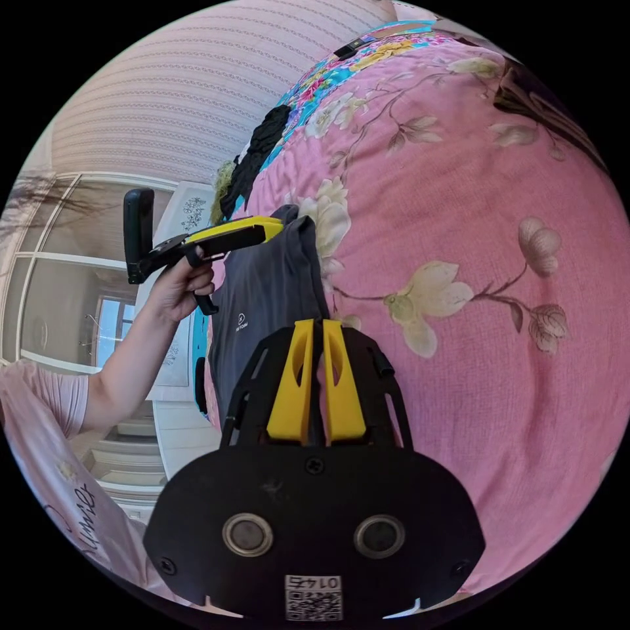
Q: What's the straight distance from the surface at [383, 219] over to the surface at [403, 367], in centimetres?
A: 11.4
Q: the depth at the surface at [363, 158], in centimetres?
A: 14.9
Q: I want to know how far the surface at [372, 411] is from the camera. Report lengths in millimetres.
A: 65
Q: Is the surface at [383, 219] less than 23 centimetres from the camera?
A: Yep.
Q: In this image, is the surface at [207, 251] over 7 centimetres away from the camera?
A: Yep.
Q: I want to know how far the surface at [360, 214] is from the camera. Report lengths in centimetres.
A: 15.1
